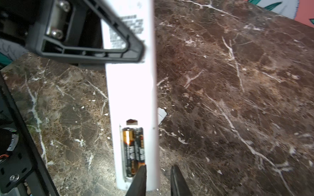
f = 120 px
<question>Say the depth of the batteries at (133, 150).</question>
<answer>11.8 cm</answer>
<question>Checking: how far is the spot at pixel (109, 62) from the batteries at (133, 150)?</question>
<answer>8.3 cm</answer>
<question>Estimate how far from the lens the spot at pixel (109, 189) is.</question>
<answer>22.9 cm</answer>
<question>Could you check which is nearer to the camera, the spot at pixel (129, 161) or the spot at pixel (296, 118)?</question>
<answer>the spot at pixel (129, 161)</answer>
